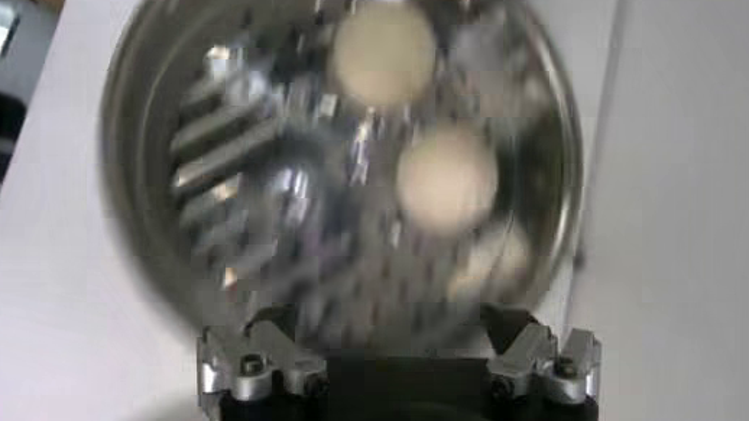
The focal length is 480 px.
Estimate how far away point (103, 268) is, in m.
0.436
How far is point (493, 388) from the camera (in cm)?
14.9
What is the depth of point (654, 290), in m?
0.586
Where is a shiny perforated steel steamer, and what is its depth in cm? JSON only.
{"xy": [250, 159], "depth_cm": 33.0}
